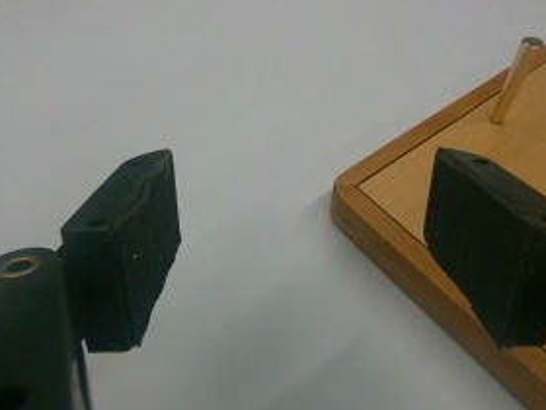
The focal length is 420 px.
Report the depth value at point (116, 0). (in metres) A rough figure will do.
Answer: 0.33 m
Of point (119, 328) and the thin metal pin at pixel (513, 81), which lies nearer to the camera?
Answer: Point (119, 328)
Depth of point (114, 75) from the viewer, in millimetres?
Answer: 266 mm
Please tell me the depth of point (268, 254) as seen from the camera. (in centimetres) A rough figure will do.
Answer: 18 cm
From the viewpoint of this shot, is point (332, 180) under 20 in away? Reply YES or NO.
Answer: YES
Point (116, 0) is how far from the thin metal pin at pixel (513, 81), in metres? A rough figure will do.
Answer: 0.29 m
